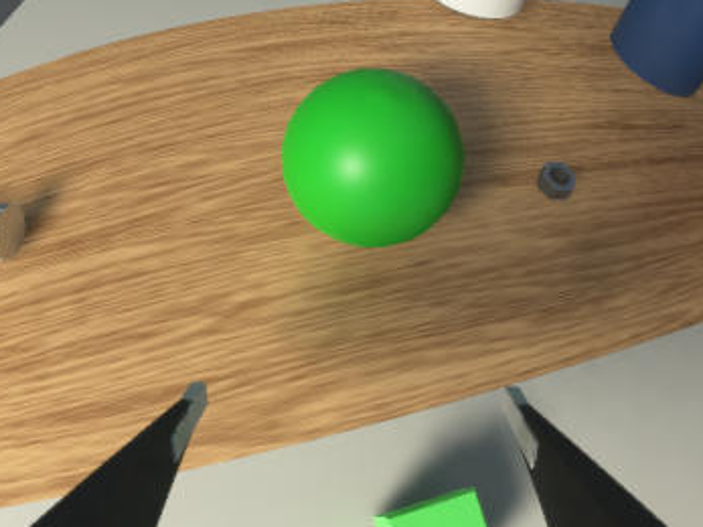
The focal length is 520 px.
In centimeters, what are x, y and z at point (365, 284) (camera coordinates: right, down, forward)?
(0.6, 0.8, 20.4)

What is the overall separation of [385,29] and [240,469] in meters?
0.239

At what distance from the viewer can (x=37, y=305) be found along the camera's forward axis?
0.189 meters

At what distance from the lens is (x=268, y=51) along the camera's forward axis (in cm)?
26.2

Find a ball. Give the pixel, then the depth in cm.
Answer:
[373, 157], 15.8 cm

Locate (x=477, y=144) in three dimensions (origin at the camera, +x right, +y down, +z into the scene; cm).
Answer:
(5.9, -5.8, 24.3)

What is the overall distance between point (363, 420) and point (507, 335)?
0.067 m

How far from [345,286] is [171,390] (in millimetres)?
77

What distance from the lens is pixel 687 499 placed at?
0.564ft

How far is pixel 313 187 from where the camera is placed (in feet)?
0.553

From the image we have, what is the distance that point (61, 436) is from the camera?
16.6cm

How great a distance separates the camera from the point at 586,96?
271 mm

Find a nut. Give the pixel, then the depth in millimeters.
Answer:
(560, 177), 236 millimeters

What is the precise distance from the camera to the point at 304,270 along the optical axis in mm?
205

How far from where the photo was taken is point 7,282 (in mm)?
192
